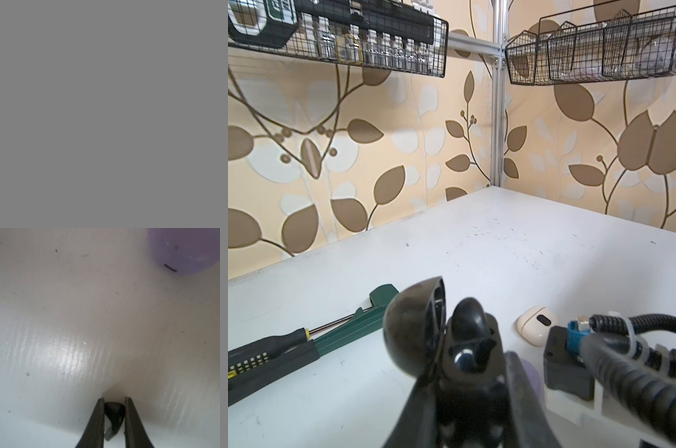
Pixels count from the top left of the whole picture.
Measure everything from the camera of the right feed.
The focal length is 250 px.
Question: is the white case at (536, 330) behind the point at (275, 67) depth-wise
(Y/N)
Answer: N.

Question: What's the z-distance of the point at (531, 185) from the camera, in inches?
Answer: Approximately 33.9 inches.

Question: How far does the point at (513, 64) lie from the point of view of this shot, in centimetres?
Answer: Approximately 74.7 centimetres.

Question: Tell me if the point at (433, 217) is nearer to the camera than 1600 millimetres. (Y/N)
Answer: Y.

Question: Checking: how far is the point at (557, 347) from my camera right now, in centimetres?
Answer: Approximately 18.0 centimetres.

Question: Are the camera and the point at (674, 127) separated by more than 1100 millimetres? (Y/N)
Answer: N.

